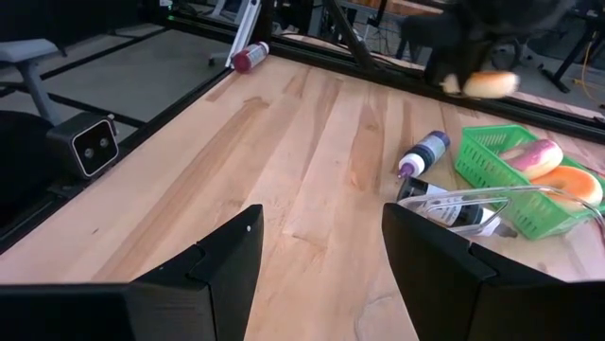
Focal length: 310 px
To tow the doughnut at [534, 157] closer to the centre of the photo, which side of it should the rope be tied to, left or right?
left
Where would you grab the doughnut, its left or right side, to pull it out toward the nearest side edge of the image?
right
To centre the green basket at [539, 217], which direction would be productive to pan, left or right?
right
